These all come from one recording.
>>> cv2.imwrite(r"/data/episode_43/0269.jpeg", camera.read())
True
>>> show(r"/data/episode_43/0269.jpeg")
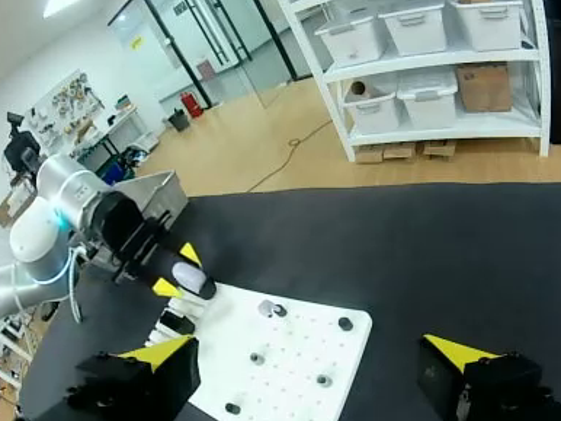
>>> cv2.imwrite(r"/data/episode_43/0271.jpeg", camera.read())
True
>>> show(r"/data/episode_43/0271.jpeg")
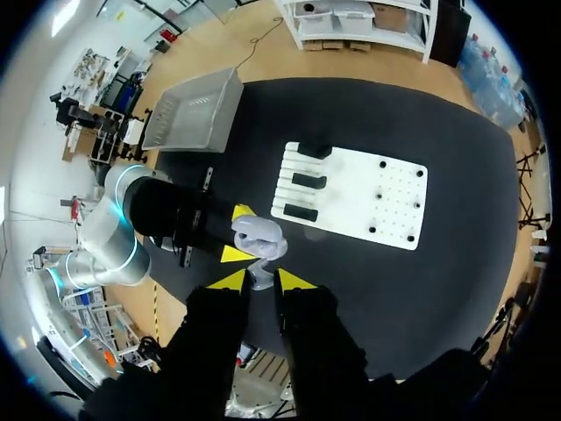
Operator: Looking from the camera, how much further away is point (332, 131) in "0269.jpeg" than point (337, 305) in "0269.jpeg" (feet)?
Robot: 6.4
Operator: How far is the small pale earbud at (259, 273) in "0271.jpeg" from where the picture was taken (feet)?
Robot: 0.3
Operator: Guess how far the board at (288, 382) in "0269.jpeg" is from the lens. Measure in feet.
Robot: 0.9
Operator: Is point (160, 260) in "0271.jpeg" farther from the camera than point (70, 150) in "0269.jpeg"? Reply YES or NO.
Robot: NO
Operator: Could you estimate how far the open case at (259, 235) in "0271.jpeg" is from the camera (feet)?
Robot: 0.5
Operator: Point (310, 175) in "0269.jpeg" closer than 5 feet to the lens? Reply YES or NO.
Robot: NO
